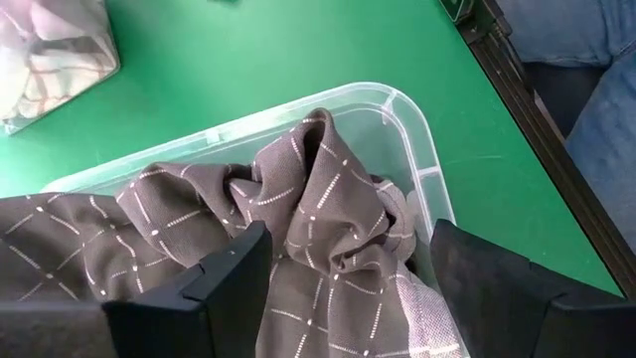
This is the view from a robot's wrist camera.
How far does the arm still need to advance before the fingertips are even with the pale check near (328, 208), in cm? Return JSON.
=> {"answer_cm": 5}
